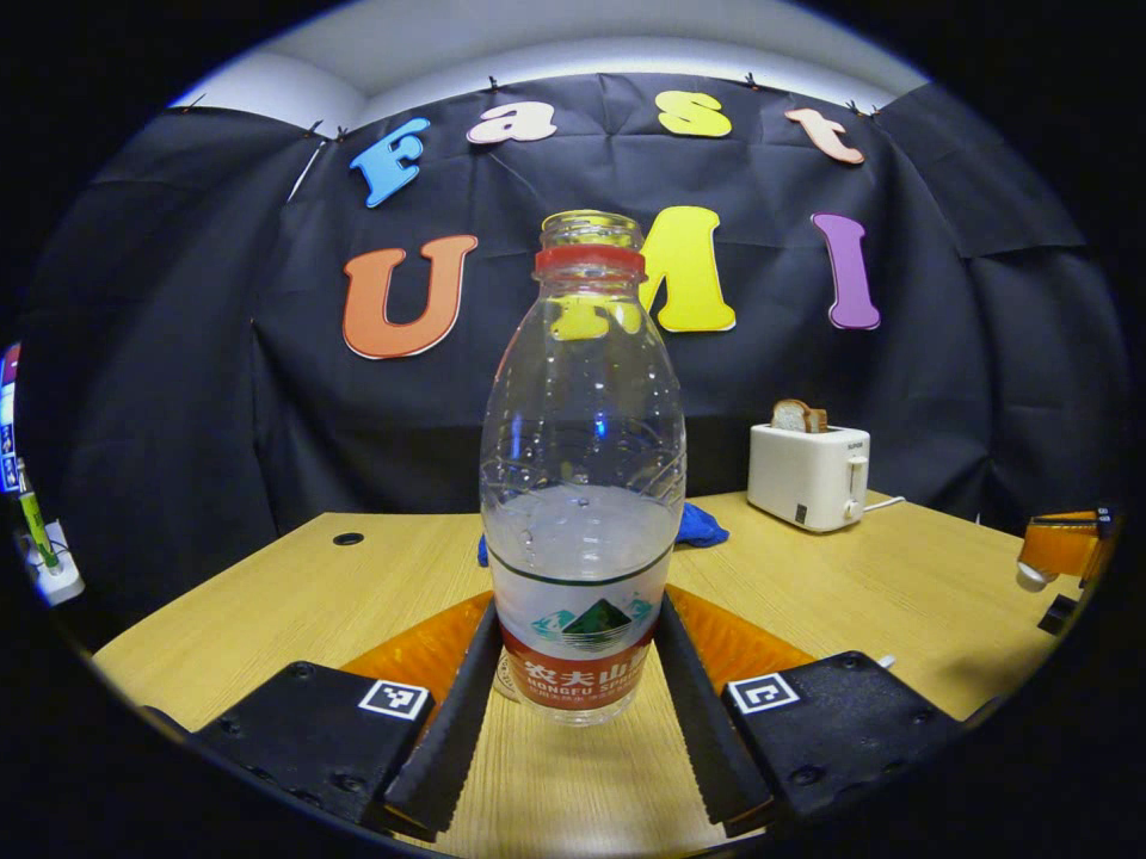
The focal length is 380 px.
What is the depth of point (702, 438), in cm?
64.8
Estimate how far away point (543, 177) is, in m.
0.616
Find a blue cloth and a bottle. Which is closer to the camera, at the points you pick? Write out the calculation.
Blue cloth: at (703, 532), depth ≈ 46.5 cm
Bottle: at (580, 461), depth ≈ 8.9 cm
Compare the depths: 8.9 < 46.5
Answer: bottle
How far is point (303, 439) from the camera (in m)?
0.659
